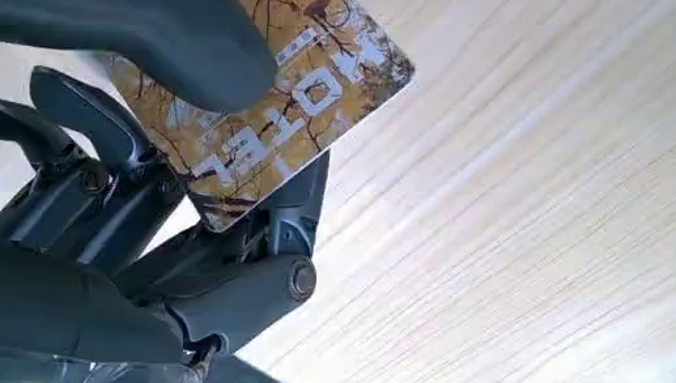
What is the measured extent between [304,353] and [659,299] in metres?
0.165

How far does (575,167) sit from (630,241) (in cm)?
4.9

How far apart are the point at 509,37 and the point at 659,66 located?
56mm

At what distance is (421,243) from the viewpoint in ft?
0.822

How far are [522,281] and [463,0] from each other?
5.31 inches

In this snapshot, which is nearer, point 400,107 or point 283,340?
point 400,107

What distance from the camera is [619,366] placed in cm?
30.5

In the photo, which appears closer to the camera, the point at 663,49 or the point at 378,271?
the point at 663,49

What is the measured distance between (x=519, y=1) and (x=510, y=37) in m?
0.012

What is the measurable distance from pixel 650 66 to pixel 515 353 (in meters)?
0.151

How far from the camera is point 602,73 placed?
211 mm

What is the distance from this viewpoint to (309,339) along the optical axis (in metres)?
0.281

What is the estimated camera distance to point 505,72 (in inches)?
8.14

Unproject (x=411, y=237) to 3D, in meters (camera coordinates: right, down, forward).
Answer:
(0.030, 0.019, 0.248)

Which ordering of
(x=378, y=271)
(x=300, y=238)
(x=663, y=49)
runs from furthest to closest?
(x=378, y=271) > (x=663, y=49) > (x=300, y=238)

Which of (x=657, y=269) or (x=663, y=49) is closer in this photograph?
(x=663, y=49)

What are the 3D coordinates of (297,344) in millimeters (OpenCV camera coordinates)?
(-21, 75, 283)

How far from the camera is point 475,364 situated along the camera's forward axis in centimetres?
29.8

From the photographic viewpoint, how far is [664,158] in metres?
0.235

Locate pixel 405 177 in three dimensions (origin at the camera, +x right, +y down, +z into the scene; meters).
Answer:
(0.026, -0.006, 0.230)

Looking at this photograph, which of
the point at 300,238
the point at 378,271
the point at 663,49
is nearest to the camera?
the point at 300,238

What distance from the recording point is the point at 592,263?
0.264 meters

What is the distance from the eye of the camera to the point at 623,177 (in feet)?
0.781
